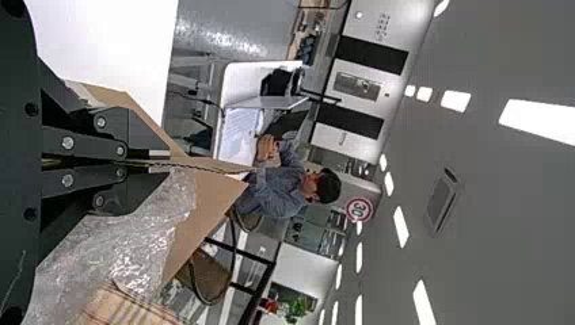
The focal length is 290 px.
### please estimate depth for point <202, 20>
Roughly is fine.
That's 2.1 m.

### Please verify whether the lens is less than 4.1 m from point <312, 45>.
no

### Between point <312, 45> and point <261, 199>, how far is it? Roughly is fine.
The distance is about 4.2 m.

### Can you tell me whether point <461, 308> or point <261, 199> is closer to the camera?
Going with point <261, 199>.

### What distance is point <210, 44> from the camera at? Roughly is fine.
Estimated at 2.3 m.

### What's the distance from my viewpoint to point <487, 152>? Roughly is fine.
3.3 m from the camera.

